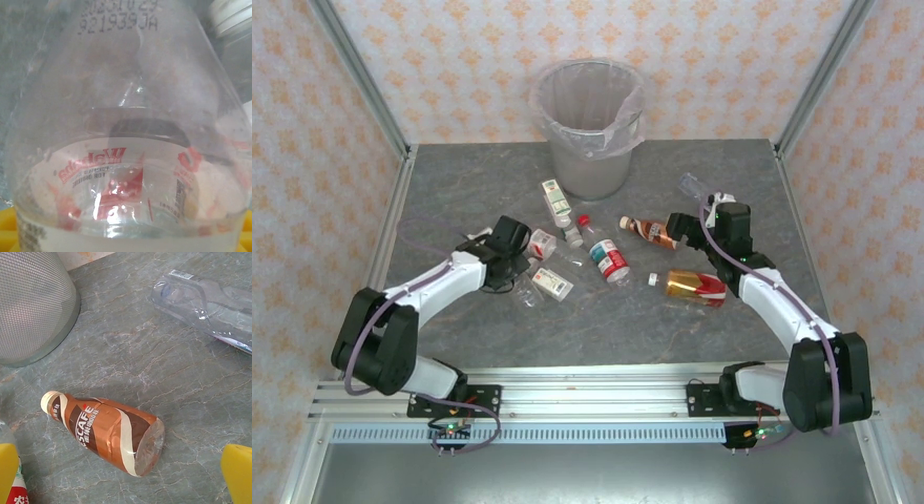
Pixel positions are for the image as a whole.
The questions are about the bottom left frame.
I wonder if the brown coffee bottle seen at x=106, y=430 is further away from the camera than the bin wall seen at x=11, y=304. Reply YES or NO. NO.
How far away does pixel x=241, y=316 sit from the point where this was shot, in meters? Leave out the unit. 0.209
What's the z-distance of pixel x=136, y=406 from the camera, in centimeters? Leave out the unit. 25.6
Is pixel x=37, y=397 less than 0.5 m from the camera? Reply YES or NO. YES.
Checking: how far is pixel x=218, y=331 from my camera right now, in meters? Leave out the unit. 0.230
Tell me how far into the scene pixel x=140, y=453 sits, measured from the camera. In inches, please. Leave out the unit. 6.9
